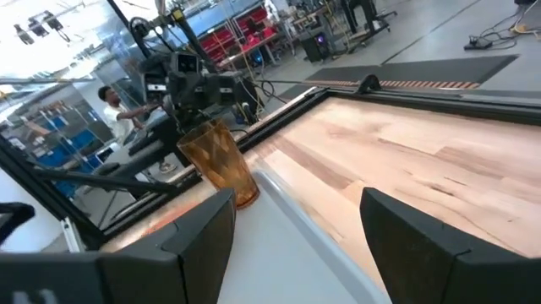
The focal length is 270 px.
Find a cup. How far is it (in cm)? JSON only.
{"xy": [207, 144], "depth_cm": 44.4}
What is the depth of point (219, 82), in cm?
58.2
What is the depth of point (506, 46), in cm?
243.0
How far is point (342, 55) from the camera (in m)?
4.802
